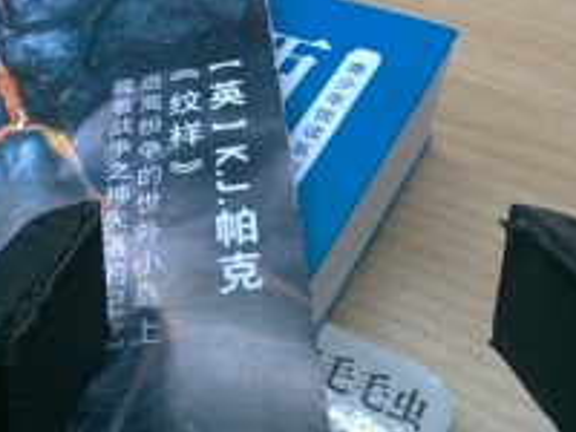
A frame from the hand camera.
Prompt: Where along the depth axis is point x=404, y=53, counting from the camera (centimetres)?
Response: 14.5

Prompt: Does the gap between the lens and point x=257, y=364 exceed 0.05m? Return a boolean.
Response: True

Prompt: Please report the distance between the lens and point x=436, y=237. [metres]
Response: 0.169

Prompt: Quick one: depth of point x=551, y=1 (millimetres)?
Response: 212

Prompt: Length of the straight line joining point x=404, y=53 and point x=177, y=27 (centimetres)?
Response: 5.3

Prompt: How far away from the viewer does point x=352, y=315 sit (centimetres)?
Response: 15.9

